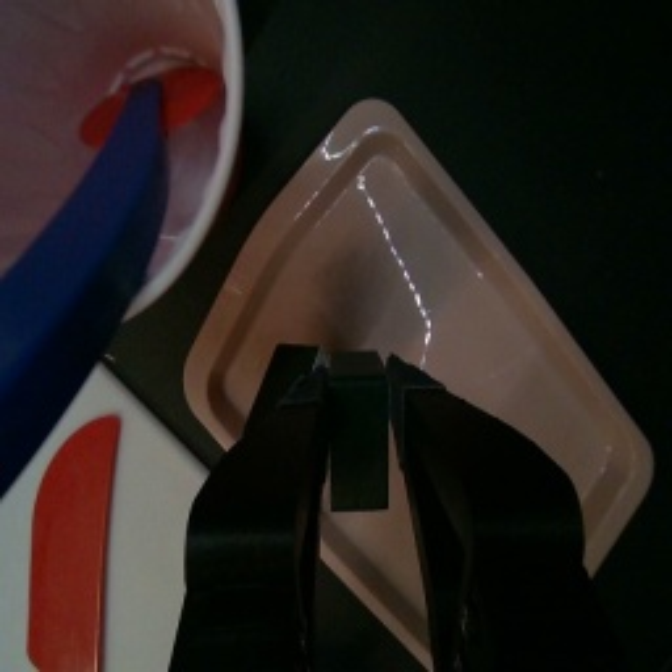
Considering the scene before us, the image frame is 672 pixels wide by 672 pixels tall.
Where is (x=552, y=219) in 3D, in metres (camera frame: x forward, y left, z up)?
(0.210, -0.110, 0.045)

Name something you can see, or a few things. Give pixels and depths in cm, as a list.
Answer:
- pink tray (460, 329): 21.3 cm

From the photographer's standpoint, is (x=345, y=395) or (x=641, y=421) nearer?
(x=345, y=395)

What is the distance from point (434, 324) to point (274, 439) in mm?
137

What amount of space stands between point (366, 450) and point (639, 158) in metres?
0.19

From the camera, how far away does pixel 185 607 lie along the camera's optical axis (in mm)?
70

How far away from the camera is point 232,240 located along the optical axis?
0.21 metres

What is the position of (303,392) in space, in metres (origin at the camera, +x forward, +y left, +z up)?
(0.118, 0.010, -0.012)

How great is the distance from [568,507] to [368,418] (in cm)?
5.9

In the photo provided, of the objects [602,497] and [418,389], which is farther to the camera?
[602,497]

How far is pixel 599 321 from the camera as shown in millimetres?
216

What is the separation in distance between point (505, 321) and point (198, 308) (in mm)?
159

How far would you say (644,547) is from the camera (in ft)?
0.76

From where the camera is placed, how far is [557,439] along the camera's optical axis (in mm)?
221

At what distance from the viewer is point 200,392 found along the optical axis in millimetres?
204

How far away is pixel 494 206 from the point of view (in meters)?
0.21

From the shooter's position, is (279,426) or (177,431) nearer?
(279,426)

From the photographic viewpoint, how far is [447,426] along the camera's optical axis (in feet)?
0.31
